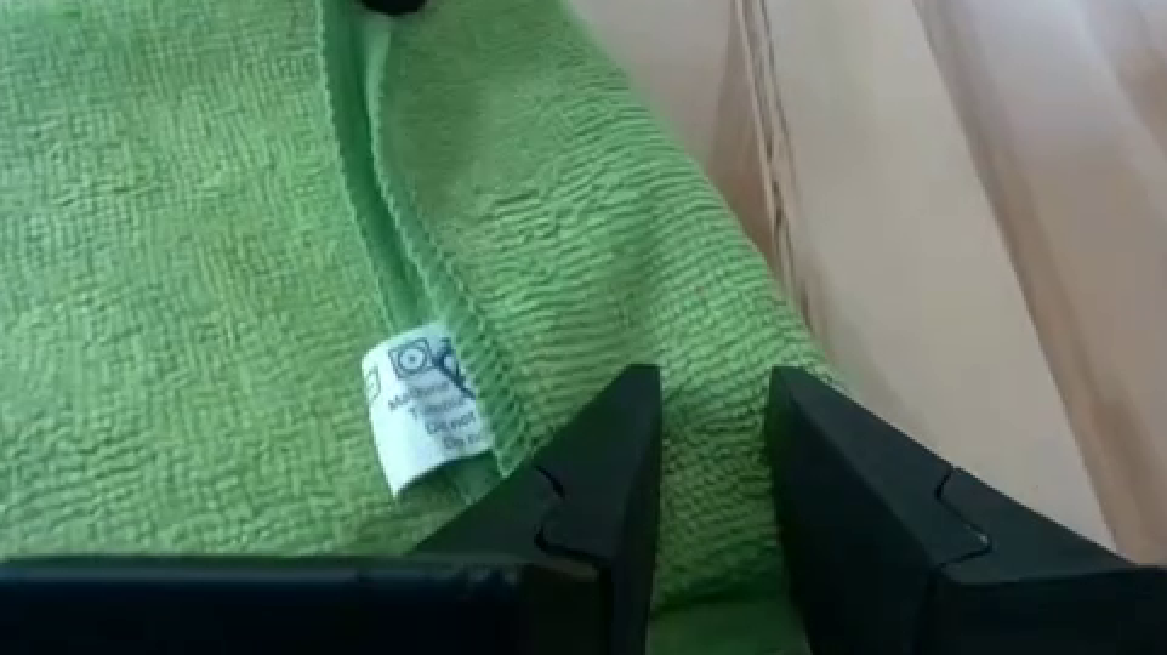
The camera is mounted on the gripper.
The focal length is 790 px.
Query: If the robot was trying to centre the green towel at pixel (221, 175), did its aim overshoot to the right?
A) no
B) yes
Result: B) yes
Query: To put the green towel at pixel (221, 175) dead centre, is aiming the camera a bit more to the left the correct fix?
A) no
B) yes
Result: B) yes
